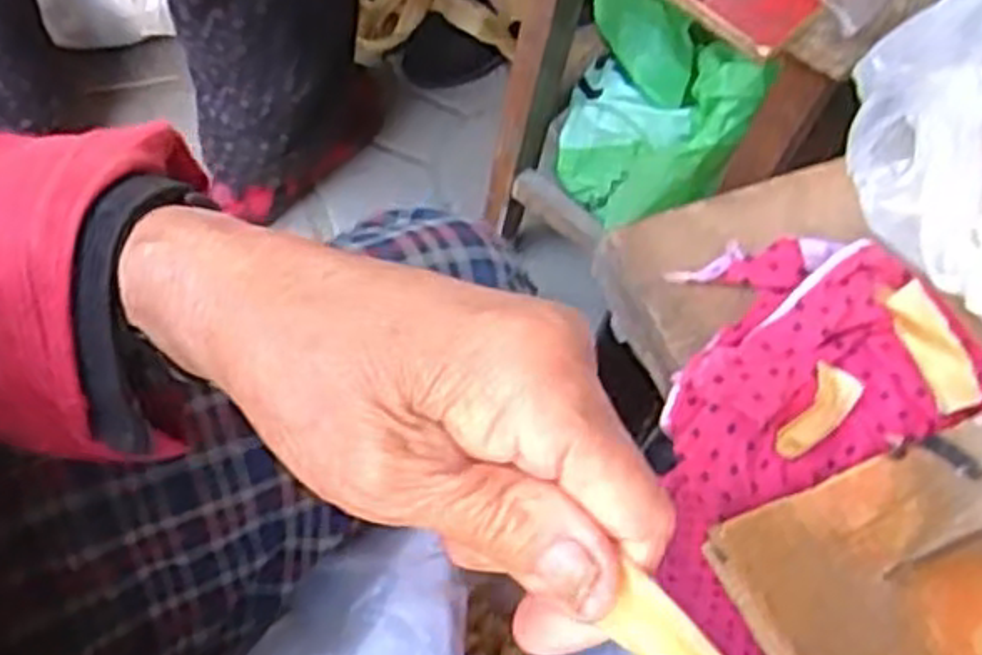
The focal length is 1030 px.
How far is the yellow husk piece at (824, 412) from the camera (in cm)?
39.8
